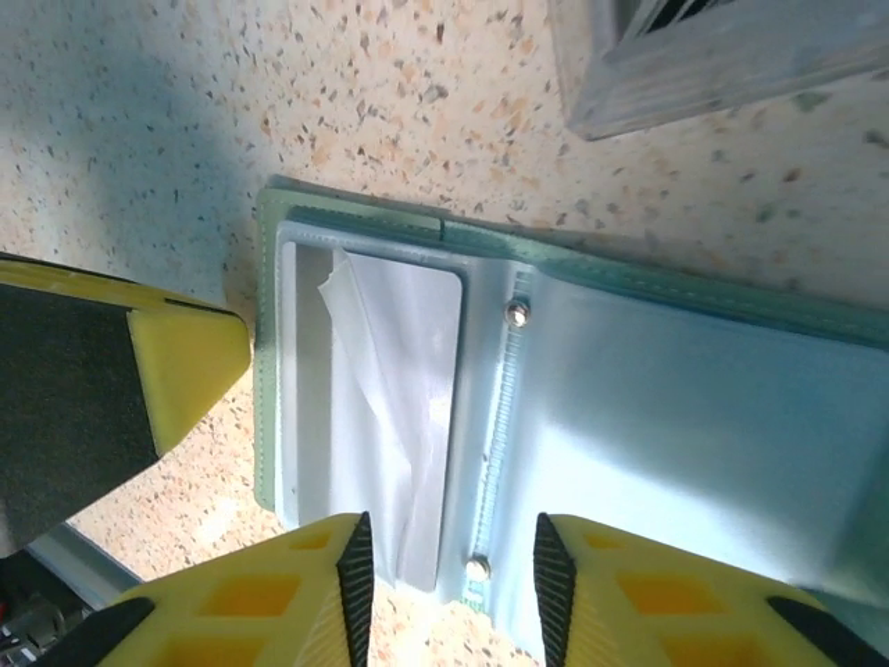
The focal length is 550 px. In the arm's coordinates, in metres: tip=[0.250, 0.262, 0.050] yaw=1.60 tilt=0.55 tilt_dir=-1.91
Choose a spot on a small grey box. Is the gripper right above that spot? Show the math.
Small grey box: pixel (723, 56)
Spot straight below the gripper: (525, 462)
Offset right in the image ≈ 0.029 m
Offset up in the image ≈ 0.080 m
Image right, in the arm's axes = (cos(yaw), sin(yaw)) = (cos(1.60), sin(1.60)) = (-0.029, 1.000)
Image up, in the arm's axes = (-sin(yaw), cos(yaw)) = (-1.000, -0.029)
Move = offset right × image right + offset up × image up = 0.029 × (-0.029, 1.000) + 0.080 × (-1.000, -0.029) = (-0.081, 0.027) m
Target = tip + move = (0.250, 0.262) + (-0.081, 0.027) = (0.169, 0.289) m
Length of the move = √((-0.081)² + 0.027²) = 0.085 m
Lined up (within 0.02 m)? 0.085 ≥ 0.02, so no
